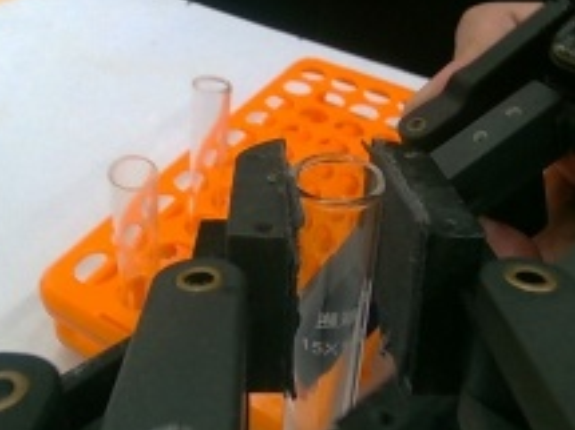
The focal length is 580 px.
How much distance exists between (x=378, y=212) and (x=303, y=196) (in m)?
0.013

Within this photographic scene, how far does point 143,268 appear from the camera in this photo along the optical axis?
210 millimetres

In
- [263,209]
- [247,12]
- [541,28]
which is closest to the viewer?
[263,209]

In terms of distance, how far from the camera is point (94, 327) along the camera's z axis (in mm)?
219

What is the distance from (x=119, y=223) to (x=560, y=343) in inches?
5.93

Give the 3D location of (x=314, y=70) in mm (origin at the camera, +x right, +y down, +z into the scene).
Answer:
(17, -95, 379)

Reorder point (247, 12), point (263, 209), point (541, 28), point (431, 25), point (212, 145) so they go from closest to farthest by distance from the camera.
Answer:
point (263, 209) → point (541, 28) → point (212, 145) → point (431, 25) → point (247, 12)

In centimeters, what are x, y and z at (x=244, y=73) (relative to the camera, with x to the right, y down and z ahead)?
(-3.4, -11.3, 45.8)

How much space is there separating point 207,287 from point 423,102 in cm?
10.3

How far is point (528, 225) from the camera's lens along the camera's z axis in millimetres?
163

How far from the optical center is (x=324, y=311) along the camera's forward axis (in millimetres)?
100

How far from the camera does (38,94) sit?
0.405 meters

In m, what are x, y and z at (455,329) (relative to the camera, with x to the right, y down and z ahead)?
(0.024, 0.016, 0.083)

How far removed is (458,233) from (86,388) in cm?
5.1

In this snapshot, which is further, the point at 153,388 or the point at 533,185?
the point at 533,185

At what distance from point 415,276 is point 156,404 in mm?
41

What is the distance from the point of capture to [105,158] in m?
0.362

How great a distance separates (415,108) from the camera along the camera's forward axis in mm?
158

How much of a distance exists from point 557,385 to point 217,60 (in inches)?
17.45

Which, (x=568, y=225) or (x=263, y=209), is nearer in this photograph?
(x=263, y=209)

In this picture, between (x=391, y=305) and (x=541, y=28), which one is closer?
(x=391, y=305)

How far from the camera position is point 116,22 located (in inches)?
19.70

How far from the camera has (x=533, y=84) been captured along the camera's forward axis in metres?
0.142
